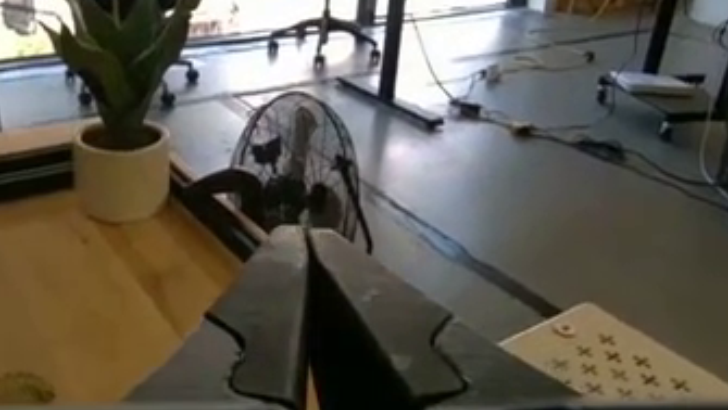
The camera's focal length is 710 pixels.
**Need depth of pixel <257, 70> from the camera.**
approximately 3.79 metres

**Now find how far pixel <14, 11> is from pixel <257, 70>.**
approximately 1.31 metres

**From where this photo was taken, how far away is pixel <14, 11>?**
approximately 3.26 metres

**What's the as-the-crow-flies distance from pixel <214, 48> to pixel <548, 83>?**
approximately 1.92 metres

**Pixel <316, 322> is how far from pixel <568, 174>?**
approximately 3.05 metres

**Work out how much farther pixel <548, 83> lies from the camera than pixel <316, 322> does.**
approximately 3.99 metres

